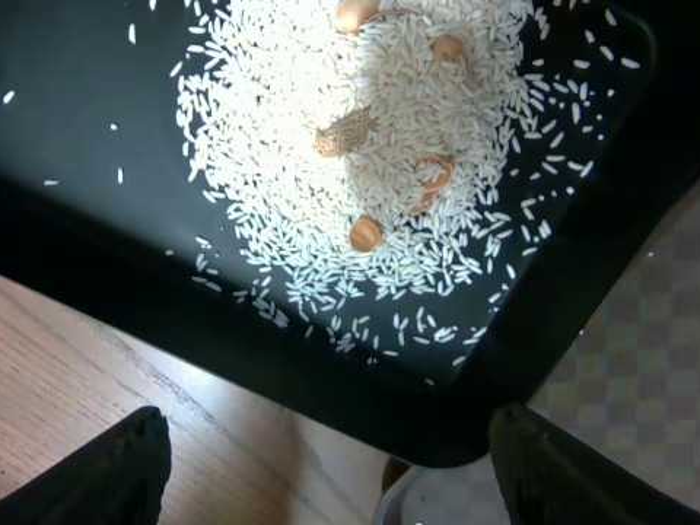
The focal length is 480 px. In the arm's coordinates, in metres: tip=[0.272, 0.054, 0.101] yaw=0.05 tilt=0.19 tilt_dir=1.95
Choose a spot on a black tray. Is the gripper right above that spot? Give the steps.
Black tray: at (78, 253)
Going straight down, the gripper lands at: (340, 273)
Error right in the picture ≈ -0.111 m
Error up in the picture ≈ 0.009 m
Picture right, in the arm's axes = (cos(yaw), sin(yaw)) = (cos(0.05), sin(0.05)) = (0.999, 0.050)
Picture up, in the arm's axes = (-sin(yaw), cos(yaw)) = (-0.050, 0.999)
Move = error right × picture right + error up × picture up = -0.111 × (0.999, 0.050) + 0.009 × (-0.050, 0.999) = (-0.111, 0.003) m
Goal = tip + move = (0.272, 0.054) + (-0.111, 0.003) = (0.161, 0.057) m
Length of the move = √((-0.111)² + 0.003²) = 0.111 m
Lined up (within 0.02 m)? 0.111 ≥ 0.02, so no
